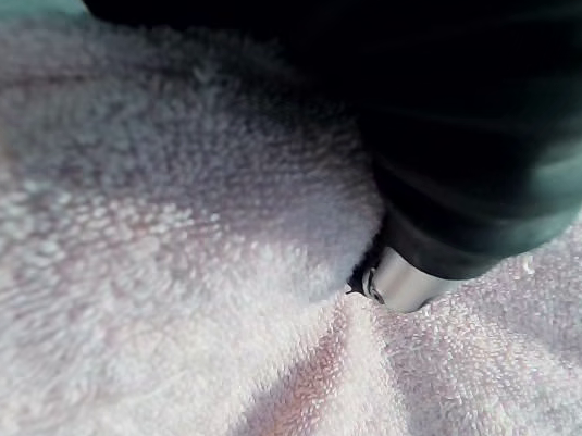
Comparing the surface at [500, 307] with the surface at [75, 163], the nearer to the camera is the surface at [75, 163].
The distance from the camera to the surface at [46, 204] comes out to 6.4 centimetres.
The vector from the surface at [342, 389] to the surface at [118, 158] has a length of 8.1 centimetres.
Seen from the camera, the surface at [89, 403] lies at a depth of 7.6 centimetres.
